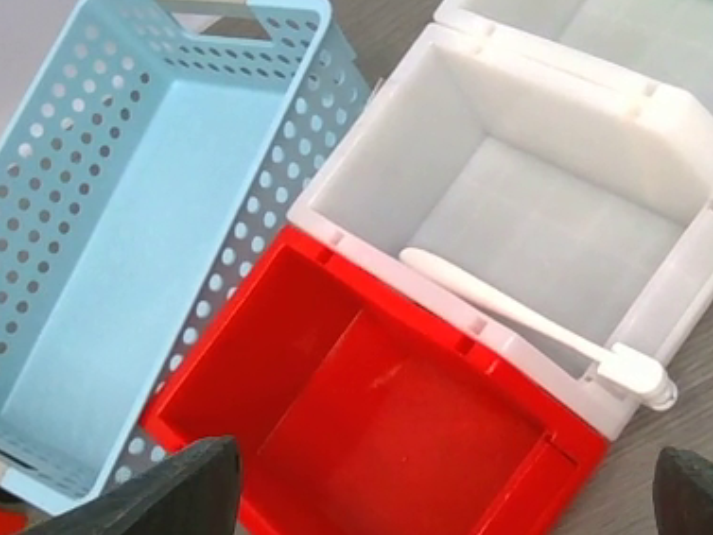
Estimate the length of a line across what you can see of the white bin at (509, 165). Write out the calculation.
Actual size ≈ 18.4 cm
Edges: (384, 86), (708, 306)
Apparent size = sqrt((708 - 384)^2 + (306 - 86)^2) = 392 px
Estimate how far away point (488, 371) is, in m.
0.323
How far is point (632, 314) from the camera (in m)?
0.344
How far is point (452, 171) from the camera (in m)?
0.450
